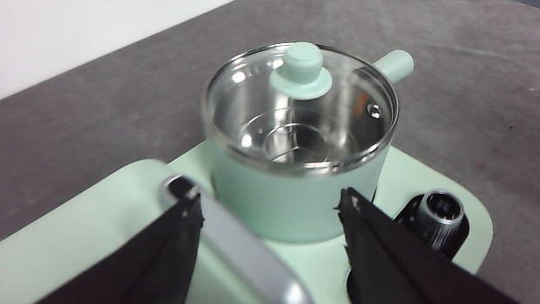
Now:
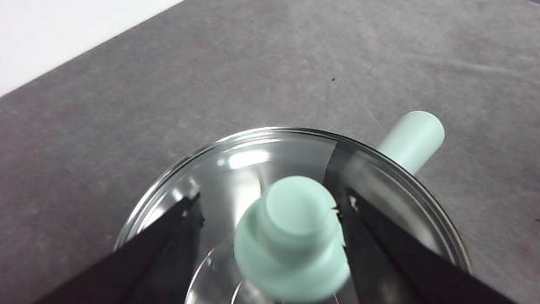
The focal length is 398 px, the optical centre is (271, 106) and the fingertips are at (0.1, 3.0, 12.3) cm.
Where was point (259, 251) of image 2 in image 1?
[283, 80]
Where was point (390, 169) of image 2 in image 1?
[368, 68]
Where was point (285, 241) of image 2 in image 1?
[296, 65]
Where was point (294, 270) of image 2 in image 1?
[300, 84]
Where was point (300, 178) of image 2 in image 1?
[307, 43]
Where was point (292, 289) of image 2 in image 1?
[299, 92]
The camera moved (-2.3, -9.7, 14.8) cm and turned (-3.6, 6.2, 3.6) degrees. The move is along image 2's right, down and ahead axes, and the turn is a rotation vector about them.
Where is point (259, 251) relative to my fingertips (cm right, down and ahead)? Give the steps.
In image 1: (283, 80)
Lens distortion: small
With the camera's turn undone = (283, 80) rotated by (3.6, -6.2, -3.6) degrees = (237, 55)
Shift in y = 55 − 251 = -196 px
Pixels from centre = 55 − 106 = -51 px
Depth = (focal length × move down − pixels from centre × move ahead) / shift = (398 × (-9.7) − (-51) × 14.8) / (-196) = (-3860.6 − (-754.8)) / (-196) = -3105.8 / (-196) = 15.8 cm
Right of the camera = (x − centre x) × depth / focal length = (259 − 271) × 15.8 / 398 = -0.5 cm
Down from the camera = (y − centre y) × depth / focal length = (251 − 106) × 15.8 / 398 = 5.8 cm
From the fingertips = (right, down, depth) − fingertips = (-0.5, 5.8, 15.8) − (0.1, 3.0, 12.3) = (-0.6, 2.8, 3.5) cm
Would the fingertips close on that exact spot? no
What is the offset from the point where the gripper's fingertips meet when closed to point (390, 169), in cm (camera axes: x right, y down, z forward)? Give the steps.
In image 1: (368, 68)
Lens distortion: small
With the camera's turn undone = (368, 68) rotated by (3.6, -6.2, -3.6) degrees = (321, 39)
Shift in y = 39 − 169 = -130 px
Pixels from centre = 39 − 106 = -67 px
Depth = (focal length × move down − pixels from centre × move ahead) / shift = (398 × (-9.7) − (-67) × 14.8) / (-130) = (-3860.6 − (-991.6)) / (-130) = -2869 / (-130) = 22.1 cm
Right of the camera = (x − centre x) × depth / focal length = (390 − 271) × 22.1 / 398 = 6.6 cm
Down from the camera = (y − centre y) × depth / focal length = (169 − 106) × 22.1 / 398 = 3.5 cm
From the fingertips = (right, down, depth) − fingertips = (6.6, 3.5, 22.1) − (0.1, 3.0, 12.3) = (6.5, 0.5, 9.8) cm
Would the fingertips close on that exact spot? no
